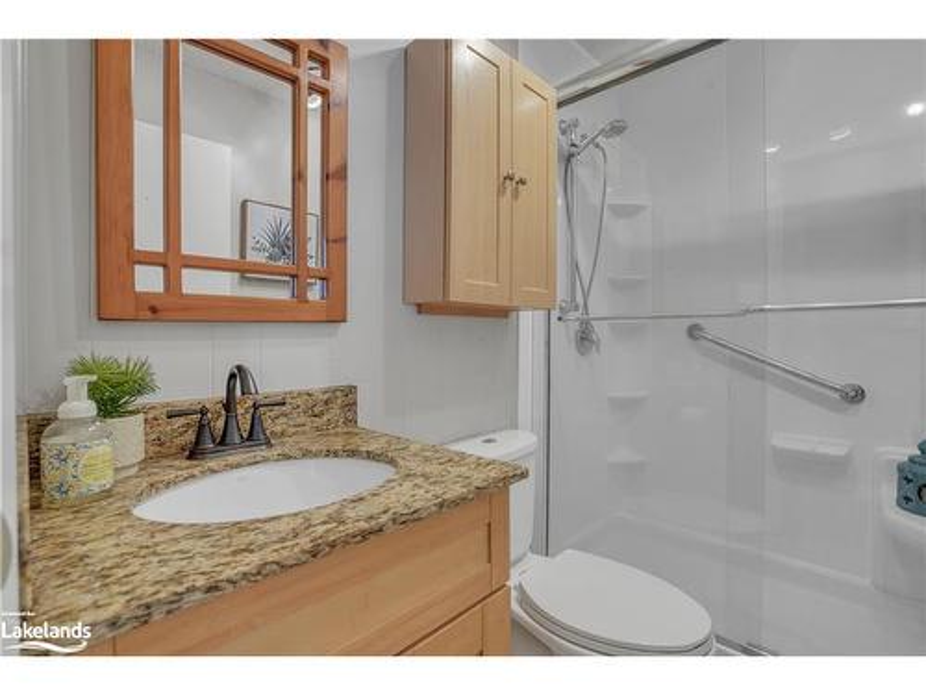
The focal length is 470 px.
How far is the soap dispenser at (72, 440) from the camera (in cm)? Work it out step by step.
Opposite edges: (74, 375), (78, 501)
Actual span ≈ 16.5 cm
Span in pixels = √((78 − 74)² + (501 − 375)²) = 126 px
Depth = focal length × actual span ÷ span in pixels = 470 × 16.5 ÷ 126 = 61.5 cm
